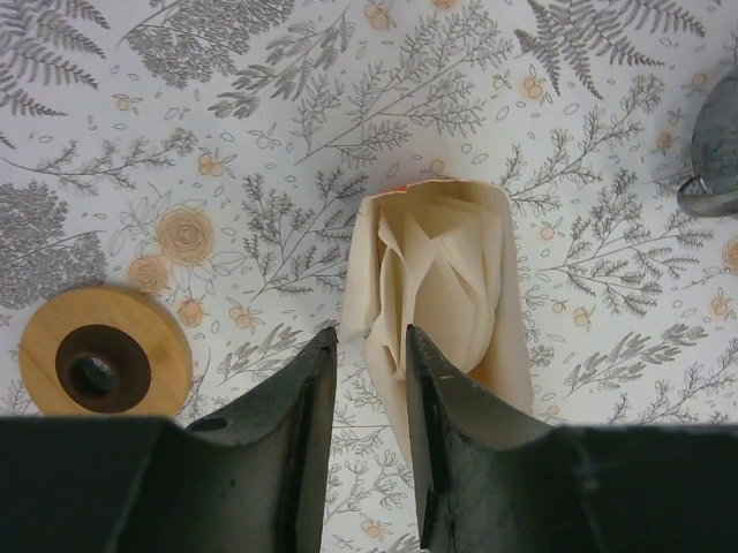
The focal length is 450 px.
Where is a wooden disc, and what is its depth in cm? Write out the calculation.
Location: (104, 350)
Edge pixels: (20, 350), (189, 352)
Size in pixels = sqrt((189 - 20)**2 + (352 - 350)**2) = 169 px
True size ~ 12.0 cm
Depth = focal length * true size / size in pixels = 450 * 12.0 / 169 = 32.0 cm
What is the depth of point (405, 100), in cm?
29.3
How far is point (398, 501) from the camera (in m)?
0.359
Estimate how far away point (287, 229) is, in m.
0.312
